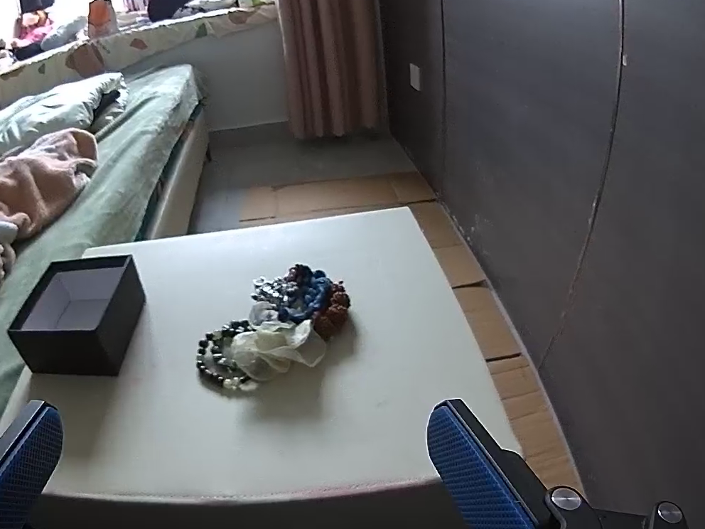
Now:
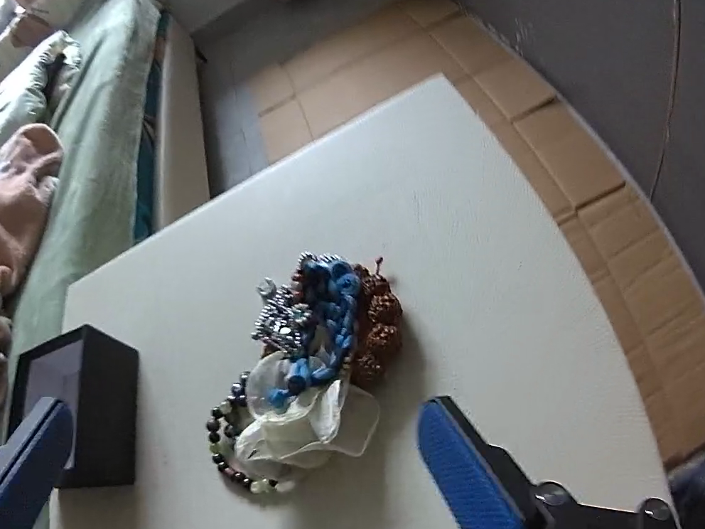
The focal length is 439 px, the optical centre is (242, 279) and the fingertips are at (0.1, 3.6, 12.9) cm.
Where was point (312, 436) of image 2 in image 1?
[285, 343]
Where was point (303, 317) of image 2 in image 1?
[292, 288]
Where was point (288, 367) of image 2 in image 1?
[274, 312]
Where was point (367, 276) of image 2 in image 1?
[333, 284]
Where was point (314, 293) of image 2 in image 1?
[301, 279]
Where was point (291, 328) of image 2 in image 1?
[281, 294]
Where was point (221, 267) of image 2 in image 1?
[223, 266]
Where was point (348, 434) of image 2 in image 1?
[306, 351]
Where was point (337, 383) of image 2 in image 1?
[307, 322]
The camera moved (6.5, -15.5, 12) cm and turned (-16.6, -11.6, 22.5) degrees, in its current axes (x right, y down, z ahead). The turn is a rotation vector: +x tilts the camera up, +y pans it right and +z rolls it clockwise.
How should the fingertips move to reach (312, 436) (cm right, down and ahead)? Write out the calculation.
In image 1: (285, 343)
Lens distortion: small
Without the rotation = (285, 343) rotated by (16.6, 11.6, -22.5) degrees = (374, 177)
Disparity in y = 177 - 436 = -259 px
Pixels from centre = 177 - 279 = -102 px
Depth = (focal length · move down - pixels from centre · move ahead) / disparity = (439 · (-15.5) - (-102) · 12) / (-259) = (-6804.5 - (-1224)) / (-259) = -5580.5 / (-259) = 21.5 cm
Right of the camera ≈ 3.6 cm
Down from the camera ≈ 8.1 cm
Offset = (right, down, depth) - fingertips = (3.6, 8.1, 21.5) - (0.1, 3.6, 12.9) = (3.5, 4.5, 8.6) cm
Between the fingers? no
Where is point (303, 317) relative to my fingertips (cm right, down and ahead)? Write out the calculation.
In image 1: (292, 288)
Lens distortion: small
Without the rotation = (292, 288) rotated by (16.6, 11.6, -22.5) degrees = (361, 118)
Disparity in y = 118 - 317 = -199 px
Pixels from centre = 118 - 279 = -161 px
Depth = (focal length · move down - pixels from centre · move ahead) / disparity = (439 · (-15.5) - (-161) · 12) / (-199) = (-6804.5 - (-1932)) / (-199) = -4872.5 / (-199) = 24.5 cm
Right of the camera = (x - centre x) · depth / focal length = (303 - 242) · 24.5 / 439 = 3.4 cm
Down from the camera = (y - centre y) · depth / focal length = (317 - 279) · 24.5 / 439 = 2.1 cm
Offset = (right, down, depth) - fingertips = (3.4, 2.1, 24.5) - (0.1, 3.6, 12.9) = (3.3, -1.5, 11.6) cm
Between the fingers? no
